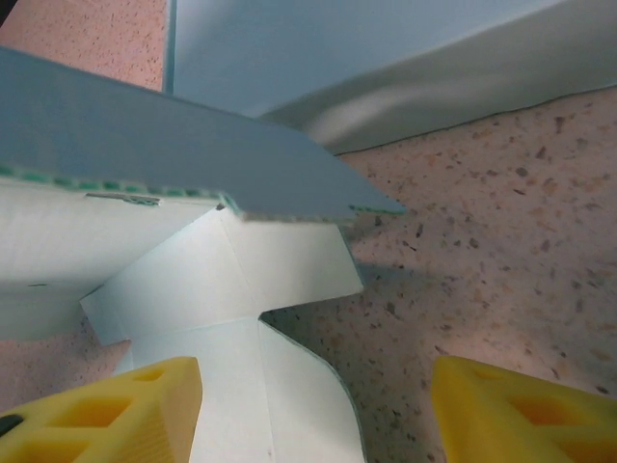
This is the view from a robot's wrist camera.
What's the forward offset of the paper box at (161, 269) from the fingertips along the tool axis?
=> about 77 mm
Would you need to slide right to line up with the paper box at (161, 269)?
=> no
